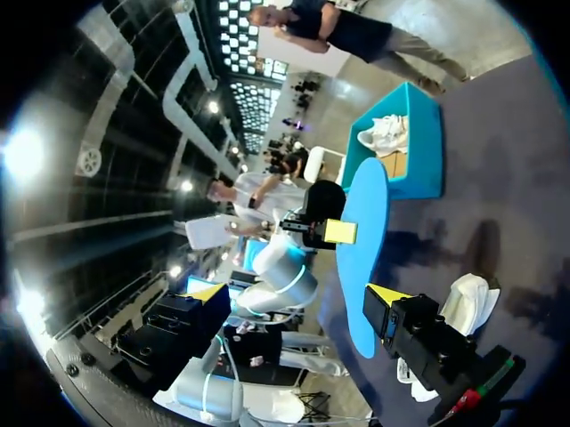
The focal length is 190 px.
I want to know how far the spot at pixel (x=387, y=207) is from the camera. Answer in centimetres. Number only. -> 15.4
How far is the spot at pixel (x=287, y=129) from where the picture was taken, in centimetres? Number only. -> 676.1
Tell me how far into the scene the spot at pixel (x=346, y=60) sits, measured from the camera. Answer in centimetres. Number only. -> 389.0
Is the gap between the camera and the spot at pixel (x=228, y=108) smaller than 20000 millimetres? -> Yes
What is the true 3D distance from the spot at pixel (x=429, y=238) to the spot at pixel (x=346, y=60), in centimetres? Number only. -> 594.1
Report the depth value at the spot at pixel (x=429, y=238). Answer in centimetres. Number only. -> 38.6
